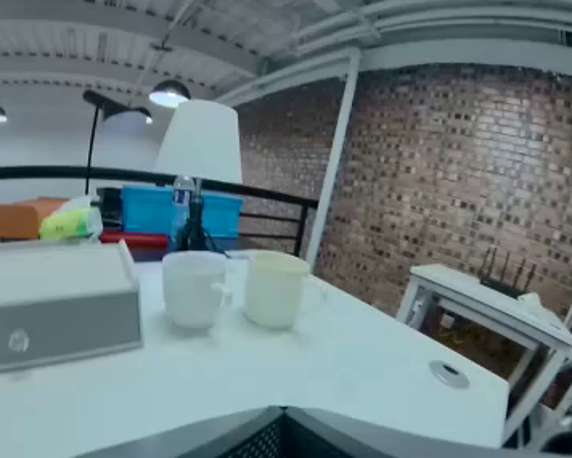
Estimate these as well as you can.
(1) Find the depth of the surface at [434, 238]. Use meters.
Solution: approx. 1.756 m
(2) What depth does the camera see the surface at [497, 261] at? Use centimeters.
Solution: approx. 140.3 cm
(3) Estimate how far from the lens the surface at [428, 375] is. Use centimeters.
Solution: approx. 25.9 cm
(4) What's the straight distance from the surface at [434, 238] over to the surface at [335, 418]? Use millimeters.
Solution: approx. 2025 mm
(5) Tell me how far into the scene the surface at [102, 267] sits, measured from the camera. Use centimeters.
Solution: approx. 22.8 cm
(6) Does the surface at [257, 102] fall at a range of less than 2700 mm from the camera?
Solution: no
